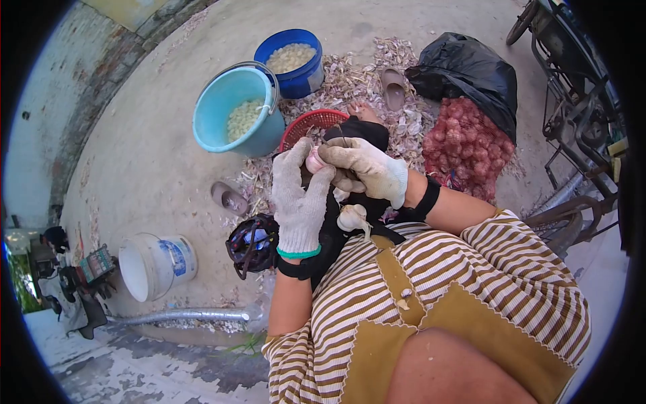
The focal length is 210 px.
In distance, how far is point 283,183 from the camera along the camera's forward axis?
0.826 feet

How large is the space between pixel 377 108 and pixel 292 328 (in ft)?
2.774

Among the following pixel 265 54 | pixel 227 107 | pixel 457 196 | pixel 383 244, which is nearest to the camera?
pixel 457 196

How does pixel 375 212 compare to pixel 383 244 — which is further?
pixel 375 212

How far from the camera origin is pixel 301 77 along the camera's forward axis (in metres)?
0.664

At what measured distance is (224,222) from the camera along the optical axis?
35.65 inches

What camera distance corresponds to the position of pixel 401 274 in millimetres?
214

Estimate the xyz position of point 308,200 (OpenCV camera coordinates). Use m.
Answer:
(-0.012, -0.005, 0.259)

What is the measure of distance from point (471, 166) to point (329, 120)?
0.584 meters

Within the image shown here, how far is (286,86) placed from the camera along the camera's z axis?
709mm

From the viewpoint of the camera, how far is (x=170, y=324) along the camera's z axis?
3.164ft

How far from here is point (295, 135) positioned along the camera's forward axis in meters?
0.804

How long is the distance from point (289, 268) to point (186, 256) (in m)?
0.858

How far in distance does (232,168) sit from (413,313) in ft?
3.048

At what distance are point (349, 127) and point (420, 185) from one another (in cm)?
25.9

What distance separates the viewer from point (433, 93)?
65.5 centimetres

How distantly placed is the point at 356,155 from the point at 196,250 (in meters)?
1.008

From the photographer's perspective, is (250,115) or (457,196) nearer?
(457,196)

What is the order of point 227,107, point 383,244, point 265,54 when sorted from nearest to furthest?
point 383,244 → point 265,54 → point 227,107

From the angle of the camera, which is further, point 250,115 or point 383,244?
point 250,115

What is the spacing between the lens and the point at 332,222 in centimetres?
40.0

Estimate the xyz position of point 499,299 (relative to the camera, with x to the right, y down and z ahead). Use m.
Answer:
(0.160, 0.084, 0.116)

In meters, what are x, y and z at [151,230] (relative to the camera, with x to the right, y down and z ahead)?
(-1.031, 0.161, 0.969)
